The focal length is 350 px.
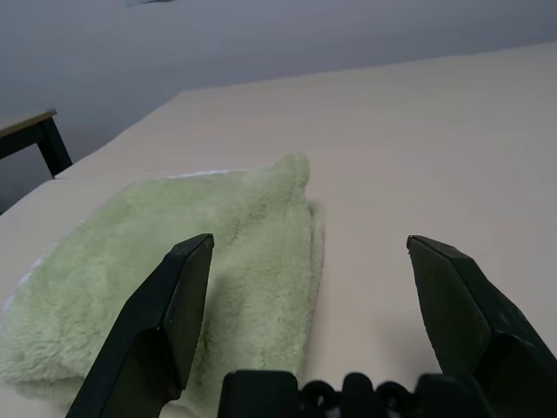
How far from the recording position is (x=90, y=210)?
1.032 ft

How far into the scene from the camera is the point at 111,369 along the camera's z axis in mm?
64

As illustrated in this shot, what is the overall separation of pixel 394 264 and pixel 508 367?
119mm

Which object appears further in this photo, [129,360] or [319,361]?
[319,361]

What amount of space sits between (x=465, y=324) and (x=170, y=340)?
6.9cm

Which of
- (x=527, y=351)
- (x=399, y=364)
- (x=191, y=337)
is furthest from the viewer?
(x=399, y=364)

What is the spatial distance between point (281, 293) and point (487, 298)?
2.82 inches

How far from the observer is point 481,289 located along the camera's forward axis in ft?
0.271

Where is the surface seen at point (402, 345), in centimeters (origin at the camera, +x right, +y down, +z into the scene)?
(5.2, 5.6, 14.4)

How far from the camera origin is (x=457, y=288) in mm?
88

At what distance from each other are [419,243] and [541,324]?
80 mm

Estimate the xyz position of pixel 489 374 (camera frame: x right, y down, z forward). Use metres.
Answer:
(0.047, 0.036, 0.075)

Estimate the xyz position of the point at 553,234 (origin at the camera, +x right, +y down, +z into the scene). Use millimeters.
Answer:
(154, 12, 191)

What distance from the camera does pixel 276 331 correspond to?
0.120 m

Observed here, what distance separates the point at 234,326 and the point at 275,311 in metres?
0.016

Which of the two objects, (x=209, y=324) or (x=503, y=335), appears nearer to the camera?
(x=503, y=335)

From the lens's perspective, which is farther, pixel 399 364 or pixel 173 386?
pixel 399 364

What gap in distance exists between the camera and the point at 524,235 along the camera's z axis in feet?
0.634

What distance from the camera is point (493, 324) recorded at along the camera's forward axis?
0.073 metres

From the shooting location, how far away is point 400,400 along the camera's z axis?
0.200 ft

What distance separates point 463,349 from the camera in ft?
0.269

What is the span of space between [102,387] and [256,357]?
0.060m

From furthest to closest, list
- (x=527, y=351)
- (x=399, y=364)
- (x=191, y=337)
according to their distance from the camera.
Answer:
1. (x=399, y=364)
2. (x=191, y=337)
3. (x=527, y=351)
